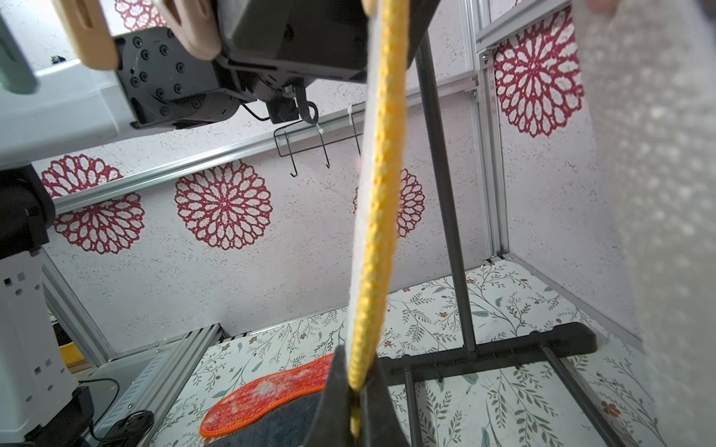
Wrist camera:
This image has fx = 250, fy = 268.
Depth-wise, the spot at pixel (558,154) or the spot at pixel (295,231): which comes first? The spot at pixel (558,154)
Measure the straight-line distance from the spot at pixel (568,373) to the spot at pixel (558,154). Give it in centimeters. 30.0 centimetres
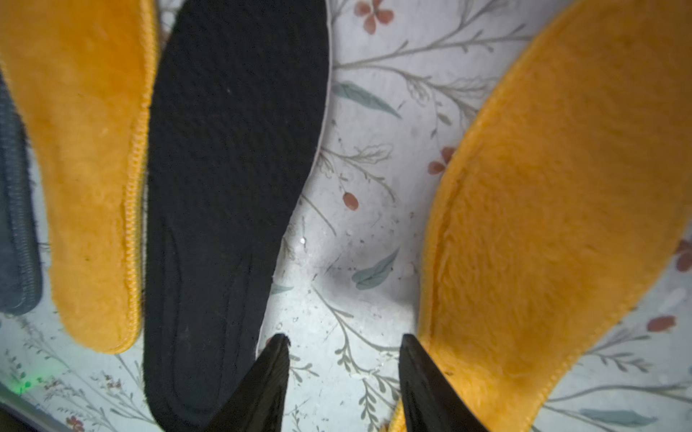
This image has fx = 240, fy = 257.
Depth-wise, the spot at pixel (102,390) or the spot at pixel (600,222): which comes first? The spot at pixel (600,222)
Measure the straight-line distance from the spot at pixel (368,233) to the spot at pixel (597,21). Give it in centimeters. 10.3 centimetres
